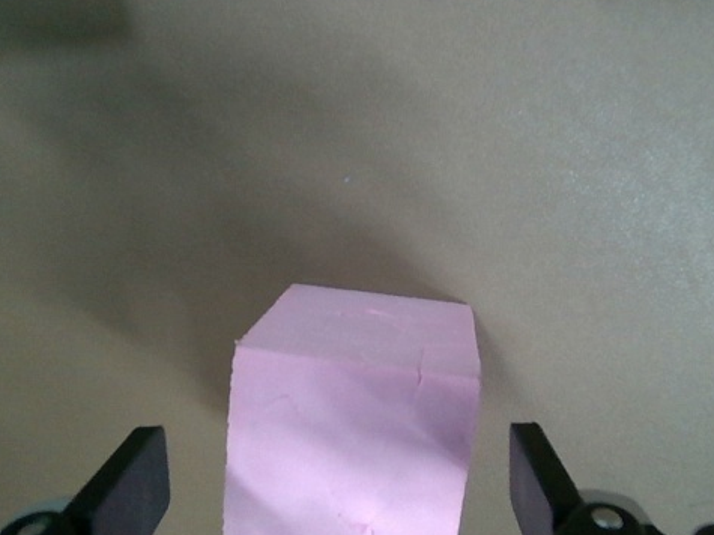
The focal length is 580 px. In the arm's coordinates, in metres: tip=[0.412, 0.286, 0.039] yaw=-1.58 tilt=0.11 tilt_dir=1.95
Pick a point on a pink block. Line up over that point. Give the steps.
Pink block: at (355, 386)
Going straight down, the gripper lands at: (339, 431)
Error right in the picture ≈ 0.007 m
Error up in the picture ≈ 0.020 m
Picture right, in the arm's axes = (cos(yaw), sin(yaw)) = (cos(-1.58), sin(-1.58)) = (-0.009, -1.000)
Picture up, in the arm's axes = (-sin(yaw), cos(yaw)) = (1.000, -0.009)
Move = error right × picture right + error up × picture up = 0.007 × (-0.009, -1.000) + 0.020 × (1.000, -0.009) = (0.020, -0.007) m
Target = tip + move = (0.412, 0.286) + (0.020, -0.007) = (0.432, 0.279) m
Length of the move = √(0.020² + (-0.007)²) = 0.021 m
Already lined up (within 0.02 m)? 0.021 ≥ 0.02, so no
